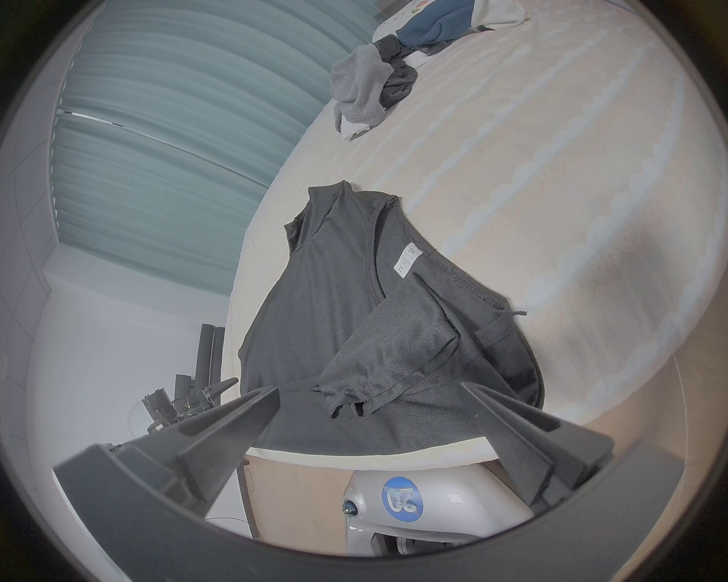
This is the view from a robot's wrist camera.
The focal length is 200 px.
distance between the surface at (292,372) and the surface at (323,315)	11.8 centimetres
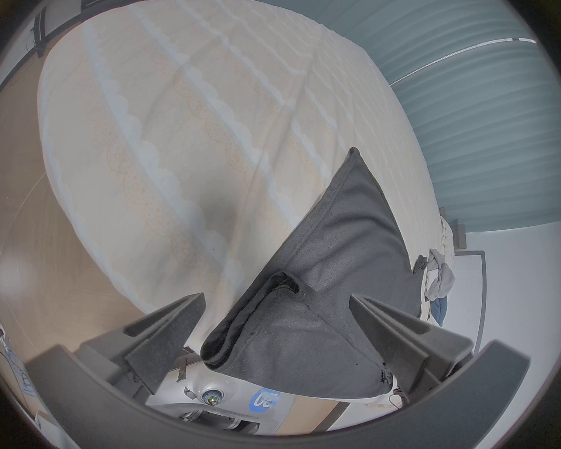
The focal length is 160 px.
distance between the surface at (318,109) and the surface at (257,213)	18.5 centimetres
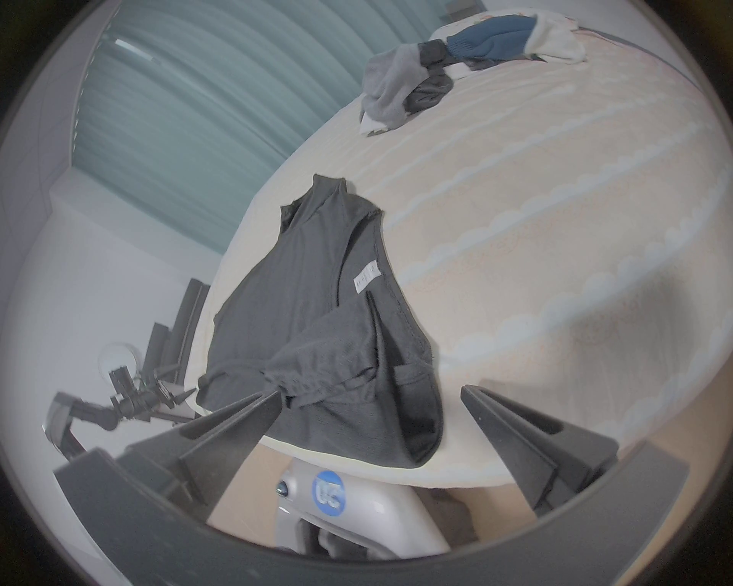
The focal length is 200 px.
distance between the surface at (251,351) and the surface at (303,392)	18.1 centimetres
